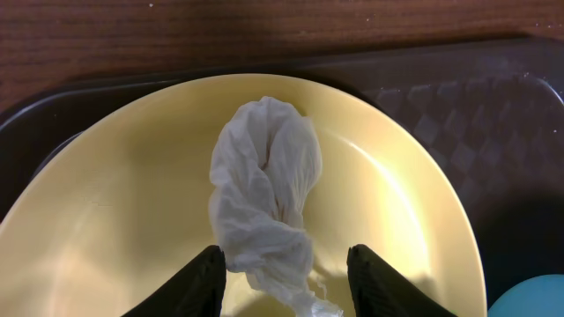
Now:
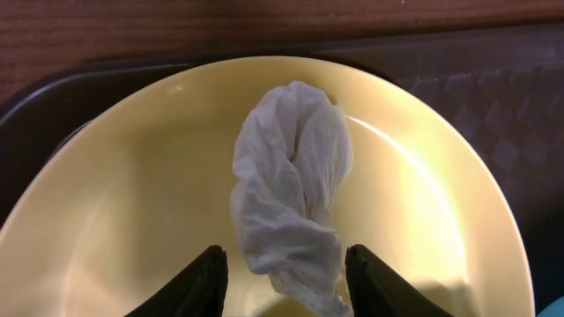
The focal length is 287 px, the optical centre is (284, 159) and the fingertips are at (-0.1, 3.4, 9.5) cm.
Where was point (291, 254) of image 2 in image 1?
[265, 254]
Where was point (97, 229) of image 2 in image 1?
[92, 222]
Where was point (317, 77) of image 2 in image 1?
[289, 92]
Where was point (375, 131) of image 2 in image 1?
[343, 139]
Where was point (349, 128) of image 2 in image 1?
[318, 137]
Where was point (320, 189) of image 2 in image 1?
[290, 194]
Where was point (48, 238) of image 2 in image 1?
[45, 229]
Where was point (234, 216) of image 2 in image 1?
[212, 219]
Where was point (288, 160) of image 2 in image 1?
[260, 168]
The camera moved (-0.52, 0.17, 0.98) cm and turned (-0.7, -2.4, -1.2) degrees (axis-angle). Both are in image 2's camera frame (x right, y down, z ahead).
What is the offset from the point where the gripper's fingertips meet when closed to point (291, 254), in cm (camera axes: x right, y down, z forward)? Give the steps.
In image 1: (265, 254)
Lens distortion: small
With the camera's turn undone = (265, 254) rotated by (0.7, 2.4, 1.2) degrees = (275, 250)
Parallax in x = 275 - 291 = -16 px
Pixels from centre = 275 - 284 = -9 px
Depth = (focal length * move right - pixels from centre * move ahead) / parallax = (287 * (-0.52) - (-9) * 0.98) / (-16) = (-149.24 - (-8.82)) / (-16) = -140.42 / (-16) = 8.8 cm
Right of the camera = (x - centre x) * depth / focal length = (291 - 284) * 8.8 / 287 = 0.2 cm
Down from the camera = (y - centre y) * depth / focal length = (254 - 159) * 8.8 / 287 = 2.9 cm
From the fingertips = (right, down, depth) - fingertips = (0.2, 2.9, 8.8) - (-0.1, 3.4, 9.5) = (0.3, -0.5, -0.7) cm
Would the fingertips close on that exact spot? yes
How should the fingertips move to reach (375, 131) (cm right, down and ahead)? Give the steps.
In image 1: (343, 139)
Lens distortion: small
With the camera's turn undone = (343, 139) rotated by (0.7, 2.4, 1.2) degrees = (356, 137)
Parallax in x = 356 - 375 = -19 px
Pixels from centre = 356 - 284 = 72 px
Depth = (focal length * move right - pixels from centre * move ahead) / parallax = (287 * (-0.52) - 72 * 0.98) / (-19) = (-149.24 - 70.56) / (-19) = -219.8 / (-19) = 11.6 cm
Right of the camera = (x - centre x) * depth / focal length = (375 - 284) * 11.6 / 287 = 3.7 cm
Down from the camera = (y - centre y) * depth / focal length = (131 - 159) * 11.6 / 287 = -1.1 cm
From the fingertips = (right, down, depth) - fingertips = (3.7, -1.1, 11.6) - (-0.1, 3.4, 9.5) = (3.8, -4.5, 2.1) cm
Would the fingertips close on that exact spot? no
